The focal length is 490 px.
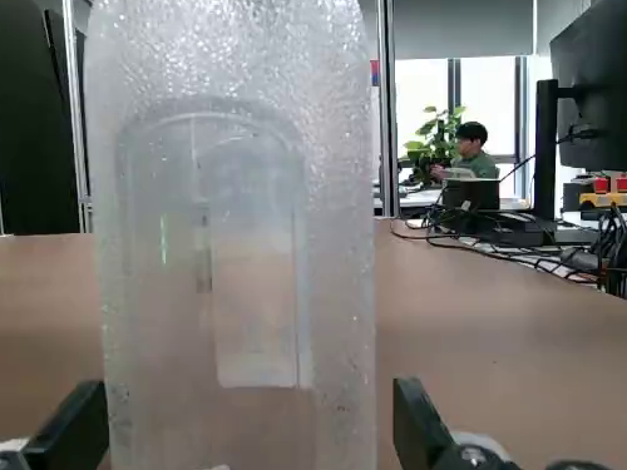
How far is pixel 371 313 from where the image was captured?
160mm

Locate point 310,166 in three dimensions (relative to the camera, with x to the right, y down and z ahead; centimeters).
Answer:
(-0.1, -1.8, 12.4)

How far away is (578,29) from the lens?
38.24 inches

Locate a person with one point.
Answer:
(472,154)

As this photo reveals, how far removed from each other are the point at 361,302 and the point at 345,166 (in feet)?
0.150

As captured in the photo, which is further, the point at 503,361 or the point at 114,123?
the point at 503,361

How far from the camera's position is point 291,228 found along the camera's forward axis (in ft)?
0.444

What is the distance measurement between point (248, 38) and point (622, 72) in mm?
906

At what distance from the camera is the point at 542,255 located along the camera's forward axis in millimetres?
835

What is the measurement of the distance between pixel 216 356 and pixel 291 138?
6.6 cm

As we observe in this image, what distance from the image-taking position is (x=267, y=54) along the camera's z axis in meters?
0.118

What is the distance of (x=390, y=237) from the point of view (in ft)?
3.638

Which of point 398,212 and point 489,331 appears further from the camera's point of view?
point 398,212

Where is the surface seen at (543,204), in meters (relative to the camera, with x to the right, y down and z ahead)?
(0.473, -0.063, 1.030)

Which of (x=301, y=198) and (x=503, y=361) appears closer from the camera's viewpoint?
(x=301, y=198)

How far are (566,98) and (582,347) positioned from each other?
0.778 meters

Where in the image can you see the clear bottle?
[236,226]

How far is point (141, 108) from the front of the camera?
11.5 centimetres

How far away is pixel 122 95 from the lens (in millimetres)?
116
